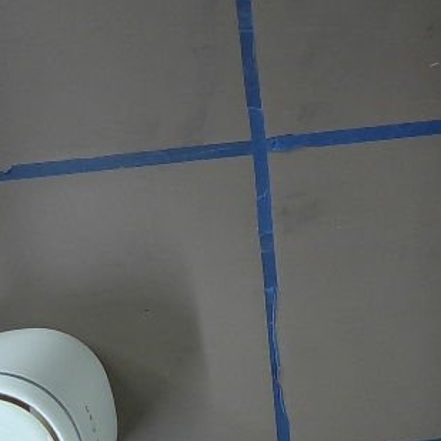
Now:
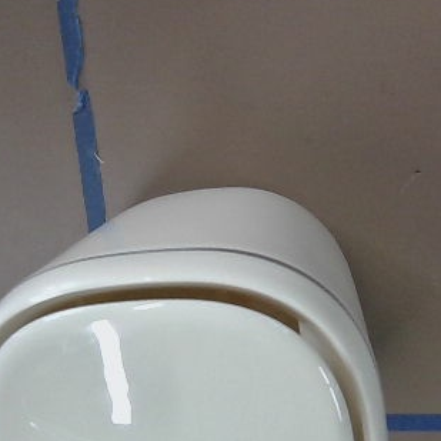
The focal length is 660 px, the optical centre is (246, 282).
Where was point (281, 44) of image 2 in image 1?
[54, 241]
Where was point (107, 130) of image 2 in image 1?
out of view
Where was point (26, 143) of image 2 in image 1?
out of view
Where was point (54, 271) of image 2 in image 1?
out of view
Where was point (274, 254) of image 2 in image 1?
[19, 372]
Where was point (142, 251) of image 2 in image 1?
out of view
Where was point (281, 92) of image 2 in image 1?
[57, 268]
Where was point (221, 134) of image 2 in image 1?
[22, 295]
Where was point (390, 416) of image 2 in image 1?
out of view
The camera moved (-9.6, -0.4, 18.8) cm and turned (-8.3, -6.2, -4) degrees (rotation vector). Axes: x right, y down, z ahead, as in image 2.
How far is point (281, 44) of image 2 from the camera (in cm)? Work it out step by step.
Match in image 1: (54, 241)
Lens distortion: small
Without the rotation = (54, 241) rotated by (8.3, 6.2, 4) degrees = (133, 135)
Disparity in x = 133 - 281 = -148 px
Pixels from centre = 133 - 246 = -113 px
Depth = (focal length × move right - pixels from centre × move ahead) / disparity = (660 × (-9.6) - (-113) × 18.8) / (-148) = (-6336 - (-2124.4)) / (-148) = -4211.6 / (-148) = 28.5 cm
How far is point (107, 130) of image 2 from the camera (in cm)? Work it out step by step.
Match in image 1: out of view, so can't triangulate
Depth by eye ≈ 30.0 cm
